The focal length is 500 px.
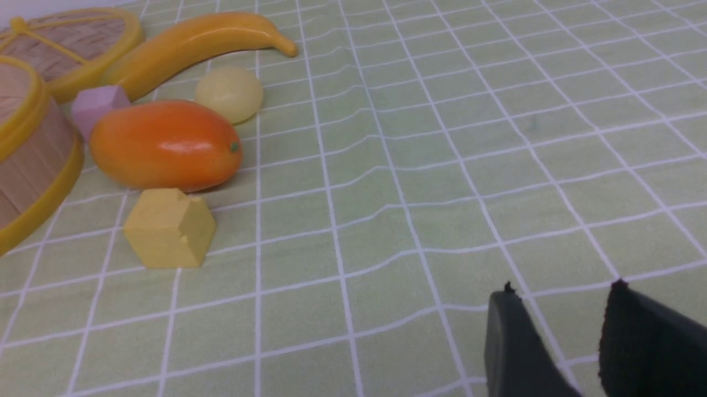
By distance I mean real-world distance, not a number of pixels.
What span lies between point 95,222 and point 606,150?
354 millimetres

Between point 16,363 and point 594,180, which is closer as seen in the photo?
point 16,363

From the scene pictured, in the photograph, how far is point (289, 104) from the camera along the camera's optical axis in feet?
1.432

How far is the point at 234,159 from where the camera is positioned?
341 mm

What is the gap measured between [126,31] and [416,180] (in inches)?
15.68

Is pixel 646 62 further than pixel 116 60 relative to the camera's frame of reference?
No

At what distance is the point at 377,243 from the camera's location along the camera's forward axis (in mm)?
302

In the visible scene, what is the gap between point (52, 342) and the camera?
11.16 inches

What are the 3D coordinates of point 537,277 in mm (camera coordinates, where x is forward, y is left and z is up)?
(269, -93, -37)

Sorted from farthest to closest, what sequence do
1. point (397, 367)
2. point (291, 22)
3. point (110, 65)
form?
point (291, 22), point (110, 65), point (397, 367)

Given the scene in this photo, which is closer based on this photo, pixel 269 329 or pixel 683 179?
pixel 269 329

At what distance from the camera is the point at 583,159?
13.07 inches

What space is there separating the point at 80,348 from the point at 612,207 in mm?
314

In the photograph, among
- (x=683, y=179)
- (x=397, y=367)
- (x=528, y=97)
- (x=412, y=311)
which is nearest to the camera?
(x=397, y=367)

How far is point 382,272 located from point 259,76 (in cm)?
27.6

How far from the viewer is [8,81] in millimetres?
409

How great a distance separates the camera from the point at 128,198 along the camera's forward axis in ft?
1.208

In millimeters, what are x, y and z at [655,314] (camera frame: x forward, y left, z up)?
(94, -55, -20)

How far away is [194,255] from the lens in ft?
0.994

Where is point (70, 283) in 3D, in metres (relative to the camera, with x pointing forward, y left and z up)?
(0.314, 0.183, -0.047)

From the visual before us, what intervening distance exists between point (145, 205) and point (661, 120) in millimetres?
347

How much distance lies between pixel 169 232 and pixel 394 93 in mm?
224

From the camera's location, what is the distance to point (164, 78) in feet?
1.612
